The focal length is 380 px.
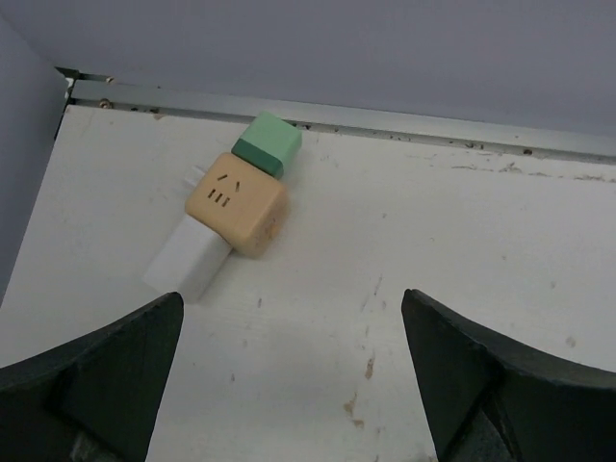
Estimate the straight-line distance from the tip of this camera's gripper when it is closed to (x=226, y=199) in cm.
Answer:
14.2

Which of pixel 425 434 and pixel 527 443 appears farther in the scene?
pixel 425 434

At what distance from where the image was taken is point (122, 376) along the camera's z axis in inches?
3.88

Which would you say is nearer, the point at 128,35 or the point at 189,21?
the point at 189,21

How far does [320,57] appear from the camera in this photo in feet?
0.976

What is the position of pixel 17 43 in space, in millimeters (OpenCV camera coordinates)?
(-266, -171, 334)

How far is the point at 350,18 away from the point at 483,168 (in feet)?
0.567

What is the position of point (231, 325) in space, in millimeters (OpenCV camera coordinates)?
(-67, 74, 302)

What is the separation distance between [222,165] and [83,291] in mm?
164

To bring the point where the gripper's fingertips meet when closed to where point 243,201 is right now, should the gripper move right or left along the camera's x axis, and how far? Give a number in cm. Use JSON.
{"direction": "left", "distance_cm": 4.3}

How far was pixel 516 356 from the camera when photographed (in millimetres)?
80

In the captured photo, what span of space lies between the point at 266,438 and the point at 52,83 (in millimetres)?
393

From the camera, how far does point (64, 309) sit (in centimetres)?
30.8

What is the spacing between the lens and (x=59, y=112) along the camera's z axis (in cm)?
38.4

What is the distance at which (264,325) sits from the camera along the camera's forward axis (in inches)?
11.88

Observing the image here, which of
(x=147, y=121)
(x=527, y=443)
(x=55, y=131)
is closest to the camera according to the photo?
(x=527, y=443)

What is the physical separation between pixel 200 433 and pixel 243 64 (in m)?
0.301

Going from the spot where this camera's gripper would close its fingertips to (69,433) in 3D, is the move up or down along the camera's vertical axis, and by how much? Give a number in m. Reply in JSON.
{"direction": "down", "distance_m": 0.017}

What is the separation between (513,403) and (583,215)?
1.057ft

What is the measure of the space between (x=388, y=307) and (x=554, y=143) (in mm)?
217

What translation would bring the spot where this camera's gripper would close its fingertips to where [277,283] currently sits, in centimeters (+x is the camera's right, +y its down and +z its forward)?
(-2.2, 1.6, 16.2)

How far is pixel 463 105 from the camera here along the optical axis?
0.327 metres

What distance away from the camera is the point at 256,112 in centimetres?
36.1

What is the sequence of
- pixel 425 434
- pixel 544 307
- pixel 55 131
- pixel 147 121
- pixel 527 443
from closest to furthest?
1. pixel 527 443
2. pixel 425 434
3. pixel 544 307
4. pixel 147 121
5. pixel 55 131

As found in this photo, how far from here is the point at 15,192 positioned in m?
0.346

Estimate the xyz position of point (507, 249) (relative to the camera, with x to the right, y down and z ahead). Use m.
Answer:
(0.163, 0.013, 0.314)

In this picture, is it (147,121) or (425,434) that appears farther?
(147,121)
